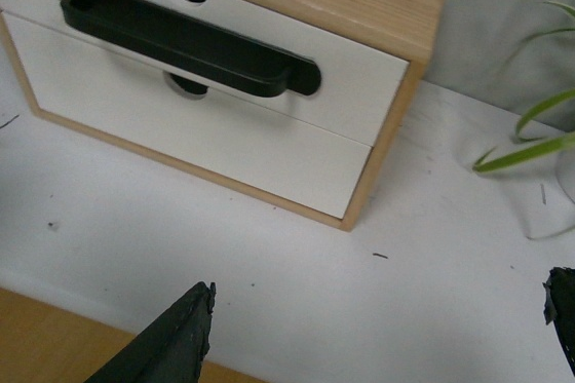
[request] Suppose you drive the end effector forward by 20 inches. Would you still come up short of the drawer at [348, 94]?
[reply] No
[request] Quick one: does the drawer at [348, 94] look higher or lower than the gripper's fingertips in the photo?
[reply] Higher
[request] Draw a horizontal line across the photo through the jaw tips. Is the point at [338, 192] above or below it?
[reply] Above
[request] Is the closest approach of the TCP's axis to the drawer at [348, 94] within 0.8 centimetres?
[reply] No
